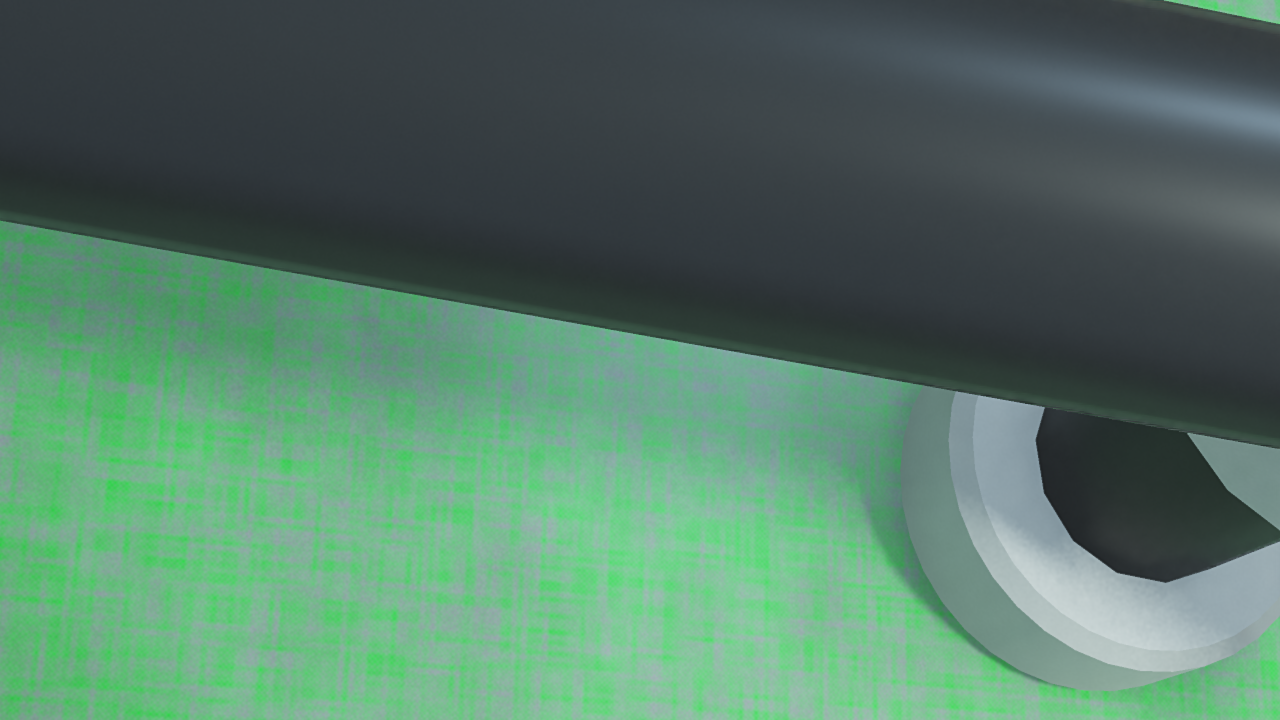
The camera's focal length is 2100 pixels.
I need the actual distance from the surface at (47,164) to the surface at (962,642), not the on-screen one. No need to be exact. Use a full sentence. As the crow flies, the surface at (47,164) to the surface at (962,642) is 30 cm.
how far away is the surface at (1085,607) from the surface at (467,62)
No need to be exact. Use a full sentence. Going straight from the surface at (467,62) to the surface at (1085,607) covers 27 cm.
hey which is further back, the surface at (832,485) or the surface at (467,62)
Use a full sentence. In this photo, of the surface at (832,485) and the surface at (467,62), the more distant one is the surface at (832,485).
Camera-to-surface at (1085,607) range? No need to be exact. Use a full sentence. The distance from the camera to the surface at (1085,607) is 46 cm.
